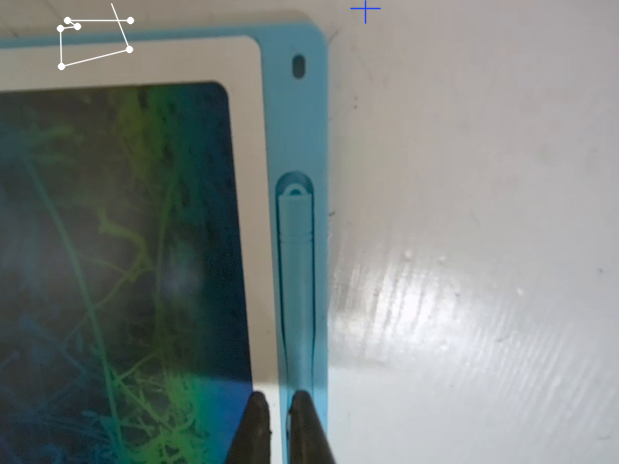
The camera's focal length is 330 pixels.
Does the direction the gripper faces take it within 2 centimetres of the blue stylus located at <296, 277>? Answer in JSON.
{"value": false}
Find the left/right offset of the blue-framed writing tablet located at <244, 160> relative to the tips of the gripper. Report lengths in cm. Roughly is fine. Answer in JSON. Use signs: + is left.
{"left_cm": 1}
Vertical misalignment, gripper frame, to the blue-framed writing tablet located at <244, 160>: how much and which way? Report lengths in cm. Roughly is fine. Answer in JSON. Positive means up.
{"up_cm": 6}
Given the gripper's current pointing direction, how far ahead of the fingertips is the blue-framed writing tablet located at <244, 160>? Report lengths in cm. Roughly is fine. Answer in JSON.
{"value_cm": 2}
